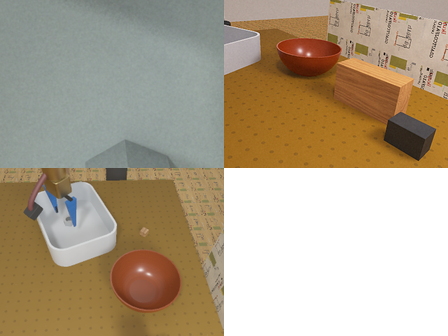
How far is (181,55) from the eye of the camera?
0.134 m

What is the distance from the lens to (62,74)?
0.443ft

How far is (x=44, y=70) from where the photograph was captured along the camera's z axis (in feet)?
0.440

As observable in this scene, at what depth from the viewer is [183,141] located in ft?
0.492

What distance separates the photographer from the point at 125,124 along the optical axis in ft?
0.477

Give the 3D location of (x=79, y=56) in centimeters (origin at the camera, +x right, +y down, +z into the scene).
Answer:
(-1.1, -0.9, 13.2)

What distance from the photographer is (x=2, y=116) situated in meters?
0.142

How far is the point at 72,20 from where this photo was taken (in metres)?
0.127

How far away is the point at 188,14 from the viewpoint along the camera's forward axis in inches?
5.02

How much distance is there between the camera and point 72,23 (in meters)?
0.127
